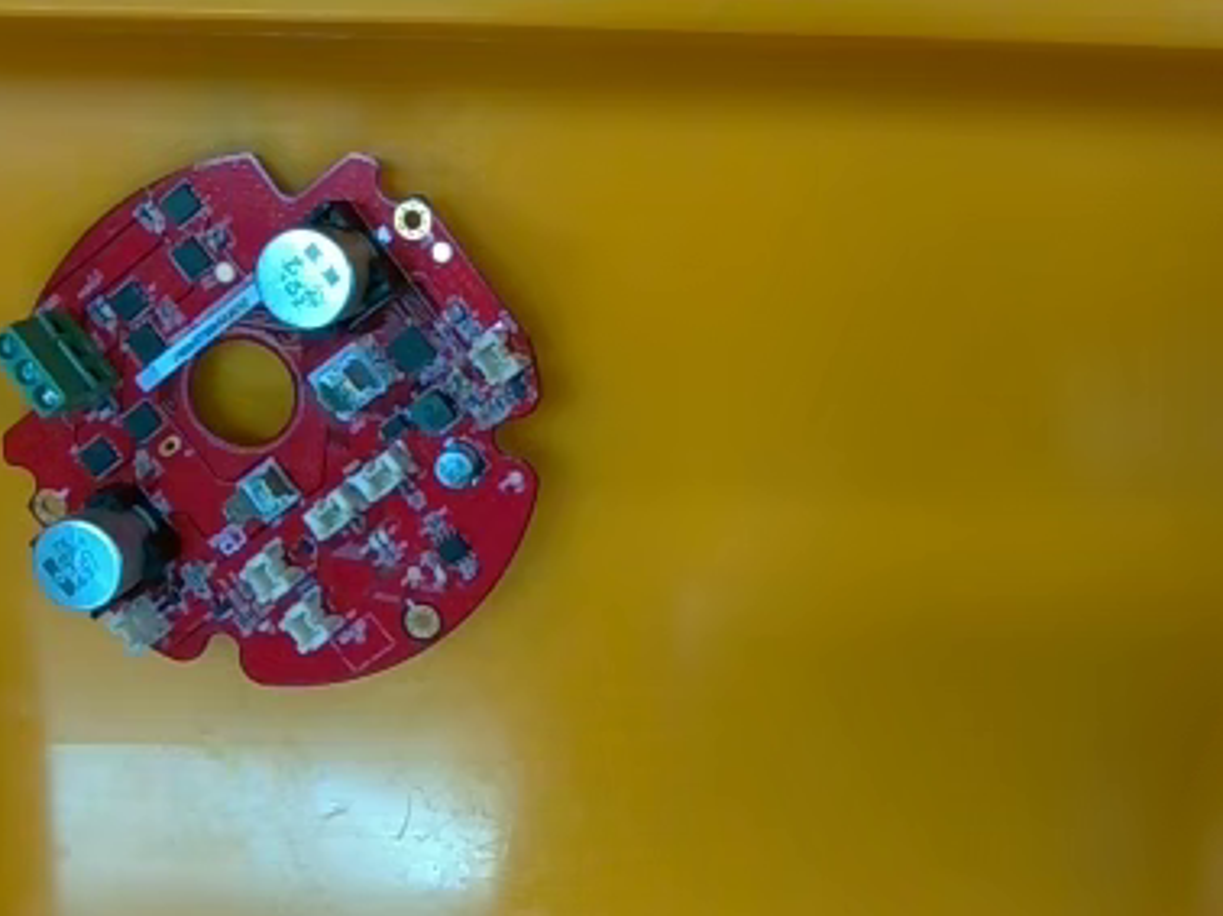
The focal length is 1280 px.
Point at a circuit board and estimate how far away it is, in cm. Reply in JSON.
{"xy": [263, 422], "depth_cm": 21.8}
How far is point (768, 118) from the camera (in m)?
0.21
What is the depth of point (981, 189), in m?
0.21
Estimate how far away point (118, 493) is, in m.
0.22
